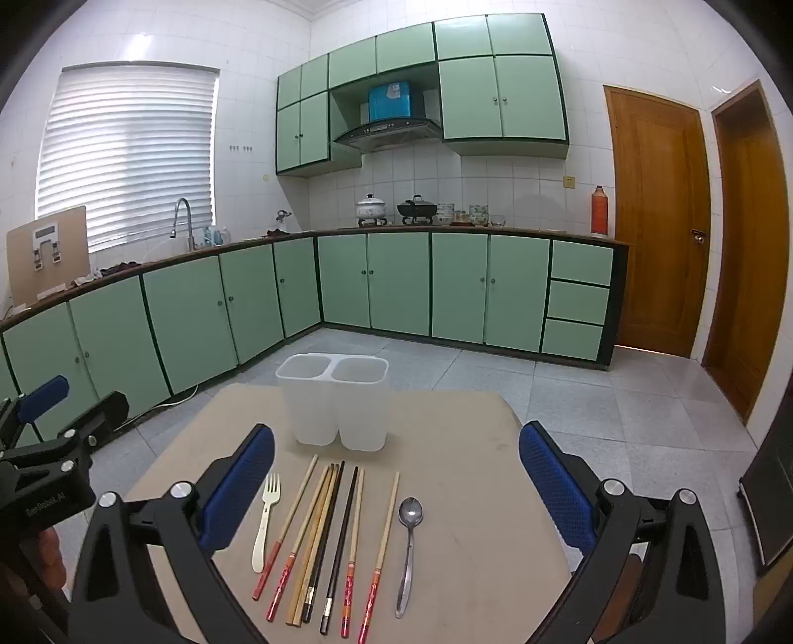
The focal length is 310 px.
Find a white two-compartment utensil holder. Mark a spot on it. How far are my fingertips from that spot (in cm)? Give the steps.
Where the fingertips would meet: pixel (399, 421), depth: about 12.9 cm
White two-compartment utensil holder: pixel (331, 392), depth: about 38.4 cm
Forward = object depth - fingertip depth = 38.4 - 12.9 = 25.5 cm
Right of the fingertips: about -8.5 cm
Down from the fingertips: about 3.5 cm
Total distance = sqrt(forward^2 + right^2 + down^2) = sqrt(25.5^2 + (-8.5)^2 + 3.5^2) = 27.1 cm
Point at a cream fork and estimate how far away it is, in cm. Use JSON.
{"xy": [271, 495], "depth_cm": 32.9}
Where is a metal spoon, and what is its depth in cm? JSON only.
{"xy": [411, 512], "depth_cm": 31.1}
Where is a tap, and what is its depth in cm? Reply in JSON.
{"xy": [191, 242], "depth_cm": 164.6}
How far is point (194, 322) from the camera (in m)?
1.41
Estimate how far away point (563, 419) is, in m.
1.21
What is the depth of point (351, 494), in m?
0.34
